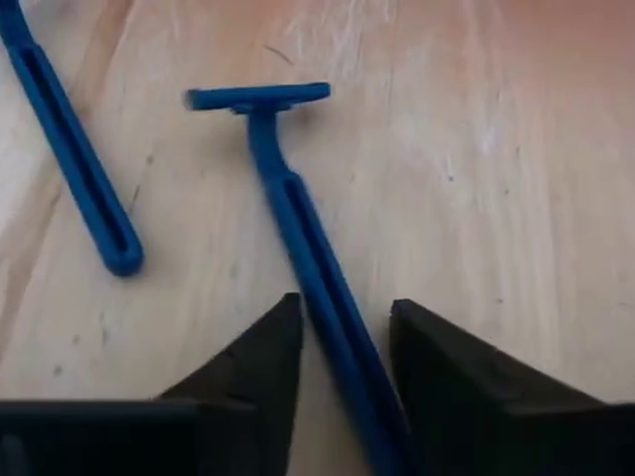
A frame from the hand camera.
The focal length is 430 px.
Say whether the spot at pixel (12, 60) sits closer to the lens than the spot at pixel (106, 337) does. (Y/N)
N
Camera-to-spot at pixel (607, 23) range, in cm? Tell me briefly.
Looks like 13.9 centimetres.
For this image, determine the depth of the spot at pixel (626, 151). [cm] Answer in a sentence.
Its depth is about 12.3 centimetres.
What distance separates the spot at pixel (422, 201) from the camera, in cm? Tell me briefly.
12.0 centimetres, roughly.
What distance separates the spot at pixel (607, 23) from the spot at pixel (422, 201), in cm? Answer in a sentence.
My estimate is 8.8 centimetres.
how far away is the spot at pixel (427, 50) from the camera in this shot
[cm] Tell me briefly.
Roughly 13.7 centimetres from the viewpoint.
